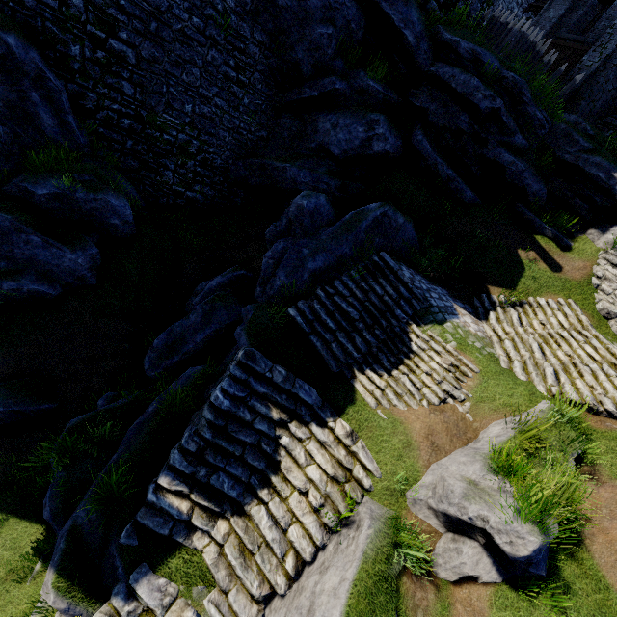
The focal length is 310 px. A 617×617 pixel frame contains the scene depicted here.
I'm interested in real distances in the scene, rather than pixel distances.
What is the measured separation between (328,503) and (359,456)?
1.11m

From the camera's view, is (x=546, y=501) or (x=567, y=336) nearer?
(x=546, y=501)

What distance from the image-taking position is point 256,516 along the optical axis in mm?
5918

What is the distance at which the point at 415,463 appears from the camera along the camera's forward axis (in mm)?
6527

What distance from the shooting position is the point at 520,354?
922cm

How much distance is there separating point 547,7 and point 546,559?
25240 millimetres

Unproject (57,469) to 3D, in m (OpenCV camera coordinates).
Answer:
(-5.75, 3.69, 7.06)

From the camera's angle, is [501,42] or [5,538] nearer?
[5,538]

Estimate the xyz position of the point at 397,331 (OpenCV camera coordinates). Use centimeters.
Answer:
(261, 66, 904)

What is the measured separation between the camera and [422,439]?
6.83 metres

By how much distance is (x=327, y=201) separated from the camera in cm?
1037

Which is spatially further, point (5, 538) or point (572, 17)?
point (572, 17)

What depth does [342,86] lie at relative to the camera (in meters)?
11.5

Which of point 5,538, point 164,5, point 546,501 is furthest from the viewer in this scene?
point 164,5

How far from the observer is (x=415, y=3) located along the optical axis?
11039mm

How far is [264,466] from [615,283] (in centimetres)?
1353

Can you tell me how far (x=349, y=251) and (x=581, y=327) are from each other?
27.0ft

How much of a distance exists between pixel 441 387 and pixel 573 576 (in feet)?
12.7

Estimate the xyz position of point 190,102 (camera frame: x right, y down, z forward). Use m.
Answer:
(-4.49, -7.82, 11.72)

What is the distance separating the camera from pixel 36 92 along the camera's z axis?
9.16 meters

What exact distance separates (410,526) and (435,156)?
12.3 metres

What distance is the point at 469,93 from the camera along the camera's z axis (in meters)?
10.8

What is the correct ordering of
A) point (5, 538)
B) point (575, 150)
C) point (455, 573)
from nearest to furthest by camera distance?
point (455, 573), point (5, 538), point (575, 150)
